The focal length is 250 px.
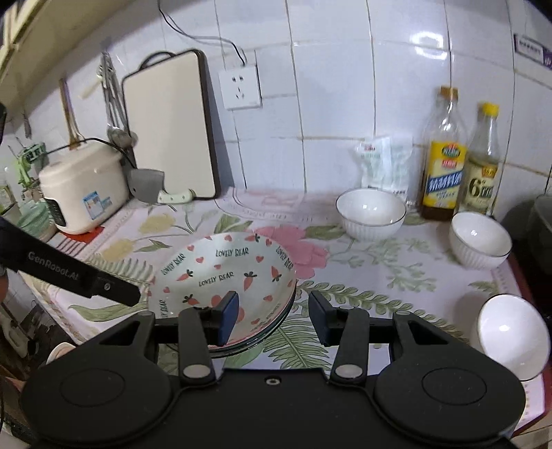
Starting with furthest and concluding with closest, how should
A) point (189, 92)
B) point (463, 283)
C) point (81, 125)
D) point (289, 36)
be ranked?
point (81, 125)
point (189, 92)
point (289, 36)
point (463, 283)

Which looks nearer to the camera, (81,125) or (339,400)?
(339,400)

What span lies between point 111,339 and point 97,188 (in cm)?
66.5

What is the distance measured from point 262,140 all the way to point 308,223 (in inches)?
8.64

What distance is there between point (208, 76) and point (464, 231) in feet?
1.959

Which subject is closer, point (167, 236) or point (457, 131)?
point (457, 131)

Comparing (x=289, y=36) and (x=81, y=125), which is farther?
(x=81, y=125)

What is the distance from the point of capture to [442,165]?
37.5 cm

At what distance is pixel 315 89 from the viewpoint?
0.436m

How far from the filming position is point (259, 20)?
36.9 centimetres

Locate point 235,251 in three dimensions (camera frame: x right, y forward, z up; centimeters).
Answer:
(-5.5, 39.1, -2.0)

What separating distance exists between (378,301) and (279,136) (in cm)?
38.9

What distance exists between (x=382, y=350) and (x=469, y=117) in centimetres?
45.2

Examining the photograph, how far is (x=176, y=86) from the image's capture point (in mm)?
487

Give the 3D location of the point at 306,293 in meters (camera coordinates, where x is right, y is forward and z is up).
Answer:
(0.048, 0.347, -0.075)

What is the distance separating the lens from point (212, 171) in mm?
571

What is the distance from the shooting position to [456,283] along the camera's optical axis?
312 millimetres

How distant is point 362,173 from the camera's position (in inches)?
19.04

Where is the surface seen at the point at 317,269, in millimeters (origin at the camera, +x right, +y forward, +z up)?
(69, 381, -47)

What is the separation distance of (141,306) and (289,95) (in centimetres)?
47.3

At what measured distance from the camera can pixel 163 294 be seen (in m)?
0.327

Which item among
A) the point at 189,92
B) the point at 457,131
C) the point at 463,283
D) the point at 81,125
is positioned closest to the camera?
the point at 463,283

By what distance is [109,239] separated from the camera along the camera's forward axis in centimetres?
53.8
